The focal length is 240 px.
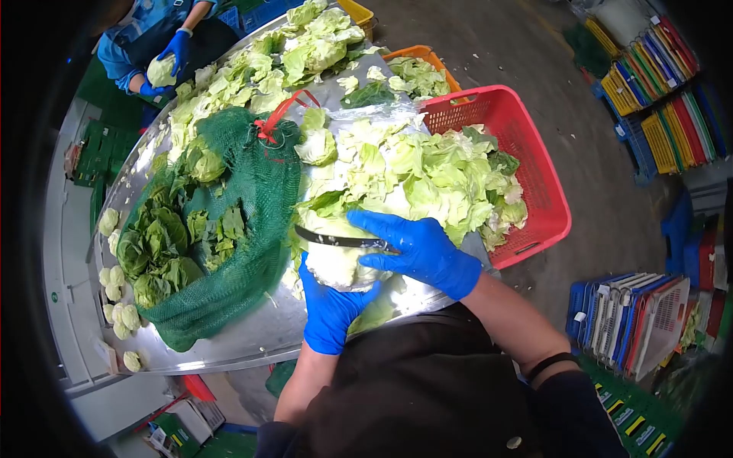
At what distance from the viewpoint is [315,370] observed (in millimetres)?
295

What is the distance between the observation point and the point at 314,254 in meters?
0.326

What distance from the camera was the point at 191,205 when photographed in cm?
54.7

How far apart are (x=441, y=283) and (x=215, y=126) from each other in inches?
22.77

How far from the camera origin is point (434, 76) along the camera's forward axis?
3.541 ft

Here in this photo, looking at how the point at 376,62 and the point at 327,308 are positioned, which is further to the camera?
the point at 376,62

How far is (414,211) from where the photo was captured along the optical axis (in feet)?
1.503

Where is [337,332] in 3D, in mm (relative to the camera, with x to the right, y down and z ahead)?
(-72, 149, 319)

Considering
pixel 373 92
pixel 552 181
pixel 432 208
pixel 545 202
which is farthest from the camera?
pixel 545 202

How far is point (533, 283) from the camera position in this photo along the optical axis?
1.362 meters

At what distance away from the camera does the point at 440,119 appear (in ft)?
2.807

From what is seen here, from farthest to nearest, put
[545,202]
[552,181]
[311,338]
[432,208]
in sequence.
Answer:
1. [545,202]
2. [552,181]
3. [432,208]
4. [311,338]

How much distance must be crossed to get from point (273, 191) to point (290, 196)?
0.040 meters

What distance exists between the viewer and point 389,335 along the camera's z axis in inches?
14.35

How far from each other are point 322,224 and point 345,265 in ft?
0.238

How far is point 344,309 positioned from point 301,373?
0.421ft

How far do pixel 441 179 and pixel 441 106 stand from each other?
465 millimetres

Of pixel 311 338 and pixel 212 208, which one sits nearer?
pixel 311 338

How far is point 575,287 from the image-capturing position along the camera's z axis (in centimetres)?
132.2

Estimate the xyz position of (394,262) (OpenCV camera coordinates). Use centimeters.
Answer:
(0.9, 3.8, 29.0)

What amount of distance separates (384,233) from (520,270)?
4.796 feet

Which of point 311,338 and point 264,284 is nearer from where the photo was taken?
point 311,338

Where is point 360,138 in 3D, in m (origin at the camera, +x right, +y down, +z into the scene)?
(-0.058, -0.211, 0.501)
